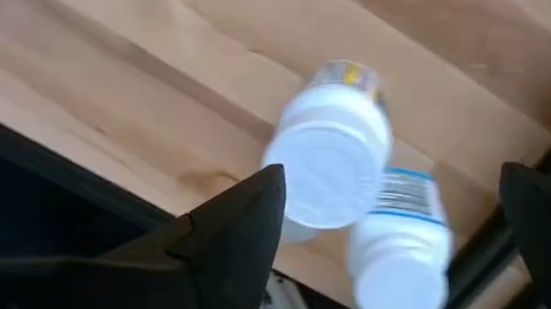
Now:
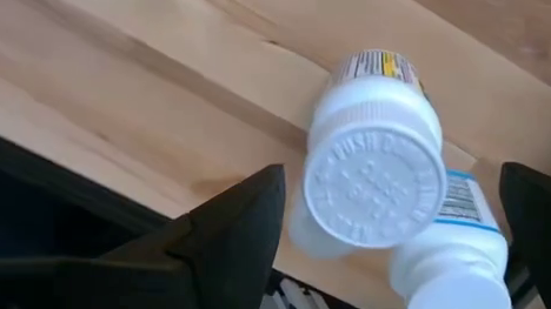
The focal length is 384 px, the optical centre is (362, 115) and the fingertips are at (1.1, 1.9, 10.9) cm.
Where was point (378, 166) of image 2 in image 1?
[326, 160]
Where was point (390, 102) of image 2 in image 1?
[341, 107]
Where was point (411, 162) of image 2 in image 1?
[352, 157]
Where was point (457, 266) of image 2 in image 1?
[399, 250]
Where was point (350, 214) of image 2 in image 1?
[302, 199]
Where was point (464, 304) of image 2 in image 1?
[403, 282]
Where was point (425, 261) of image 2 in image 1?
[374, 246]
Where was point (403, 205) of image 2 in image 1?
[345, 193]
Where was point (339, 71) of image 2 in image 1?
[312, 78]
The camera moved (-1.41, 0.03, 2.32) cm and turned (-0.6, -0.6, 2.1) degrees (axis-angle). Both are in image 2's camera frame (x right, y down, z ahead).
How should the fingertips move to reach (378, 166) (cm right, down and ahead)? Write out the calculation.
Same point in image 1: (326, 160)
Lens distortion: small
Corrected for the turn = (326, 160) rotated by (0.6, 0.6, -2.1) degrees = (332, 157)
Parallax in x = 332 - 378 = -46 px
Pixels from centre = 332 - 362 = -30 px
Depth = (focal length · move right - pixels from centre · move ahead) / parallax = (384 · (-1.41) - (-30) · 2.32) / (-46) = (-541.44 - (-69.6)) / (-46) = -471.84 / (-46) = 10.3 cm
Right of the camera = (x - centre x) · depth / focal length = (378 - 362) · 10.3 / 384 = 0.4 cm
Down from the camera = (y - centre y) · depth / focal length = (166 - 115) · 10.3 / 384 = 1.4 cm
Offset = (right, down, depth) - fingertips = (0.4, 1.4, 10.3) - (1.1, 1.9, 10.9) = (-0.7, -0.5, -0.6) cm
Between the fingers? yes
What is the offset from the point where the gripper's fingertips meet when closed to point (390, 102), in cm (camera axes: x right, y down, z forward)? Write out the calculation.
Same point in image 1: (341, 107)
Lens distortion: small
Corrected for the turn = (341, 107) rotated by (0.6, 0.6, -2.1) degrees = (345, 104)
Parallax in x = 345 - 390 = -45 px
Pixels from centre = 345 - 362 = -17 px
Depth = (focal length · move right - pixels from centre · move ahead) / parallax = (384 · (-1.41) - (-17) · 2.32) / (-45) = (-541.44 - (-39.44)) / (-45) = -502 / (-45) = 11.2 cm
Right of the camera = (x - centre x) · depth / focal length = (390 - 362) · 11.2 / 384 = 0.8 cm
Down from the camera = (y - centre y) · depth / focal length = (102 - 115) · 11.2 / 384 = -0.4 cm
Offset = (right, down, depth) - fingertips = (0.8, -0.4, 11.2) - (1.1, 1.9, 10.9) = (-0.3, -2.3, 0.3) cm
Between the fingers? no
